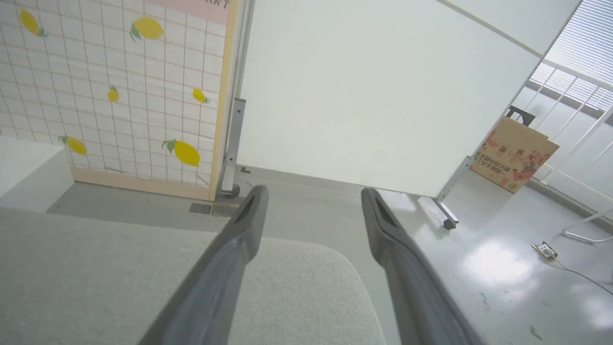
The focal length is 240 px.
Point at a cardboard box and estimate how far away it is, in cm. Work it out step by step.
Pixel: (515, 155)
Endpoints: (493, 182), (533, 129)
Apparent size = sqrt((533 - 493)^2 + (182 - 129)^2) = 66 px
True size: about 50.3 cm
Depth = focal length * true size / apparent size = 240 * 50.3 / 66 = 182.9 cm
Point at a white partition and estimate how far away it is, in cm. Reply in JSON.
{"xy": [373, 96], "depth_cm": 94.9}
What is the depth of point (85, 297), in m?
0.26
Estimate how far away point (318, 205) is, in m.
1.09
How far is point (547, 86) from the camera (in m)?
2.15
